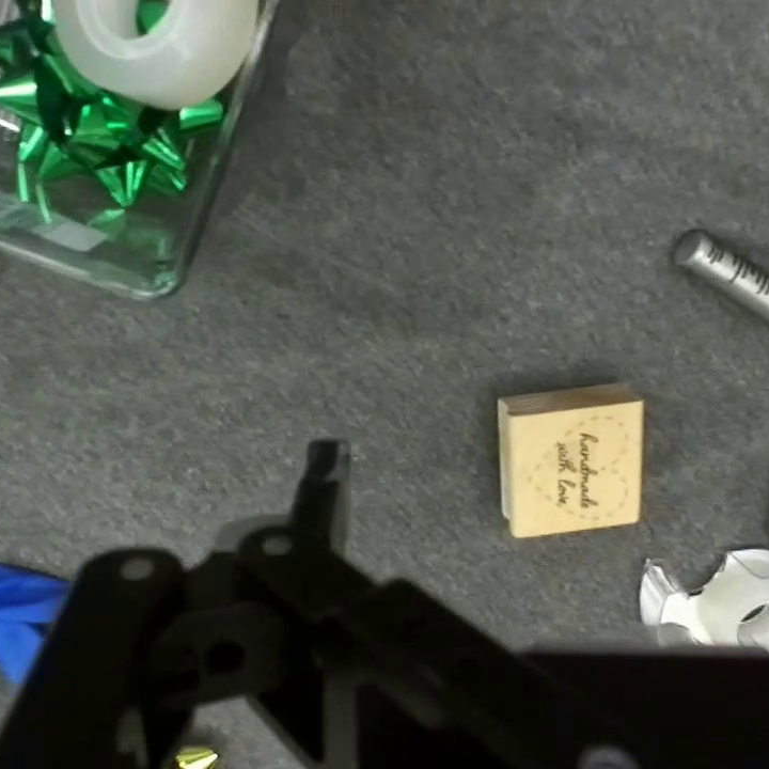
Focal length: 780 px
Poking the tape roll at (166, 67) so it drifts toward the brown block at (569, 428): right or left side, as the camera sees it?
left
If the robot must leave behind whichever item appears nearer the bottom of the photo, which of the brown block at (569, 428) or the tape roll does it take?
the tape roll
Counting pixel columns from the left edge, does the brown block at (569, 428) sit in a higher-numbered column than the tape roll?
yes
